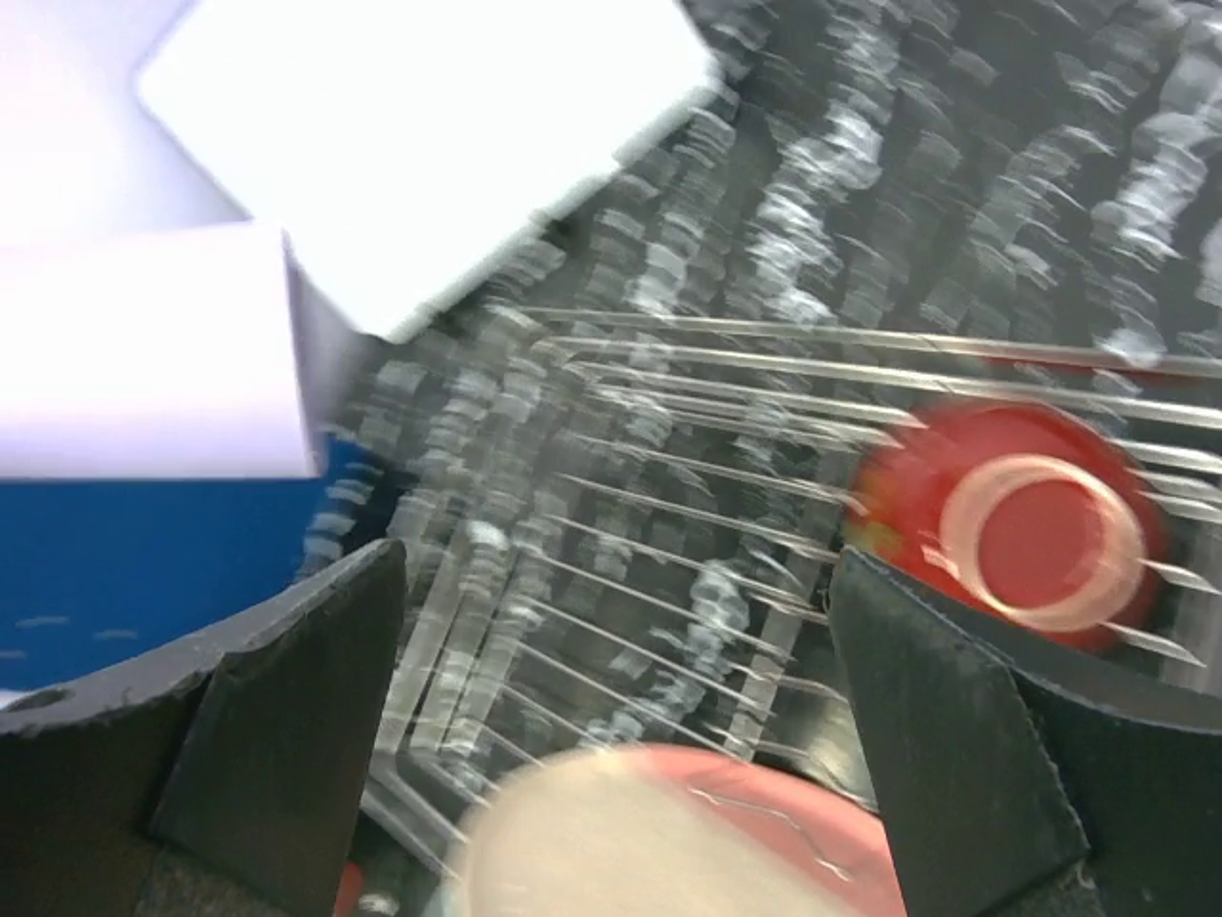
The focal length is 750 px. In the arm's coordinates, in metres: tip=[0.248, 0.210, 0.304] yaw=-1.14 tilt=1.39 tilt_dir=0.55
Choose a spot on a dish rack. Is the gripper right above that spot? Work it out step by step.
Dish rack: pixel (625, 539)
Where the gripper would land: (958, 736)
Gap right in the image ~ -0.193 m
Gap up in the image ~ 0.149 m
Image right, in the arm's axes = (cos(yaw), sin(yaw)) = (cos(-1.14), sin(-1.14)) = (0.418, -0.909)
Image up, in the arm's axes = (-sin(yaw), cos(yaw)) = (0.909, 0.418)
Move = gap right * image right + gap up * image up = -0.193 * (0.418, -0.909) + 0.149 * (0.909, 0.418) = (0.055, 0.238) m
Goal = tip + move = (0.248, 0.210) + (0.055, 0.238) = (0.303, 0.448) m
Length of the move = sqrt(0.055**2 + 0.238**2) = 0.244 m
Lined up (within 0.02 m)? 0.244 >= 0.02, so no
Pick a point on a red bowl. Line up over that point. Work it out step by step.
Red bowl: pixel (999, 501)
Where the gripper would land: (958, 736)
Gap right in the image ~ 0.056 m
Gap up in the image ~ 0.064 m
Image right, in the arm's axes = (cos(yaw), sin(yaw)) = (cos(-1.14), sin(-1.14)) = (0.418, -0.909)
Image up, in the arm's axes = (-sin(yaw), cos(yaw)) = (0.909, 0.418)
Move = gap right * image right + gap up * image up = 0.056 * (0.418, -0.909) + 0.064 * (0.909, 0.418) = (0.082, -0.024) m
Goal = tip + move = (0.248, 0.210) + (0.082, -0.024) = (0.330, 0.186) m
Length of the move = sqrt(0.082**2 + (-0.024)**2) = 0.085 m
Lined up before moving (within 0.02 m)? 0.085 >= 0.02, so no
